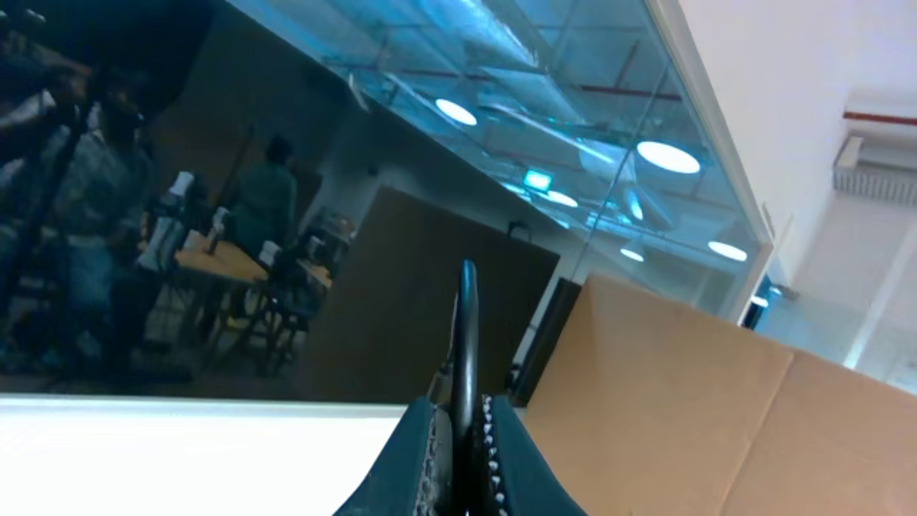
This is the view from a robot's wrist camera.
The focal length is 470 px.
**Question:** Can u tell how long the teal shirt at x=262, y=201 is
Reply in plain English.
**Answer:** It measures roughly 0.111 metres.

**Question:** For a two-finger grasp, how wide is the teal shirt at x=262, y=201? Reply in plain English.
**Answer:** Around 0.071 metres across.

